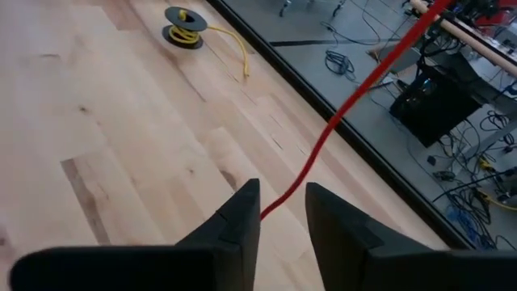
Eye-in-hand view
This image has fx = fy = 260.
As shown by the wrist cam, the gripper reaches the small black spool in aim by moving up.
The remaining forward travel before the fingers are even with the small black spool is thirty-seven centimetres.
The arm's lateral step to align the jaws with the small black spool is twelve centimetres left.
